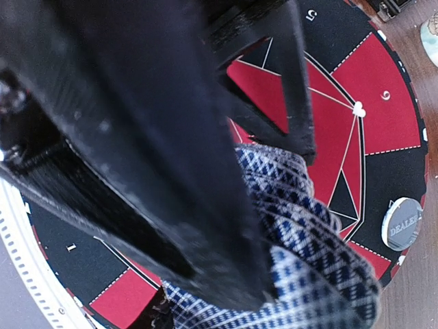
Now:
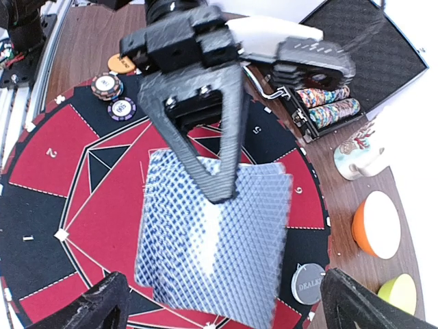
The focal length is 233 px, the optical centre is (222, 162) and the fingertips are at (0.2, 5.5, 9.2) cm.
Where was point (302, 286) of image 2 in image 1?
[394, 230]
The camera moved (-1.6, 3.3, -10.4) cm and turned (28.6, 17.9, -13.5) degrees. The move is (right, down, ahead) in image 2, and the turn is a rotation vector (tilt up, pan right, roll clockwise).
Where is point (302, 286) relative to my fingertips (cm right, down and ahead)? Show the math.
In image 1: (394, 230)
Lens distortion: large, but it mostly cancels out here
Without the rotation = (394, 230) rotated by (-28.6, -17.9, 13.5) degrees = (301, 405)
Disparity in y = 405 − 286 = 119 px
Pixels from centre = 405 − 162 = 243 px
Depth = (focal length × move down − pixels from centre × move ahead) / disparity = (233 × 3.3 − 243 × (-10.4)) / 119 = (768.9 − (-2527.2)) / 119 = 3296.1 / 119 = 27.7 cm
Right of the camera ≈ 11.1 cm
Down from the camera ≈ 17.1 cm
From the fingertips = (right, down, depth) − fingertips = (11.1, 17.1, 27.7) − (0.2, 5.5, 9.2) = (10.9, 11.6, 18.5) cm
Is that point where the fingertips would close? no
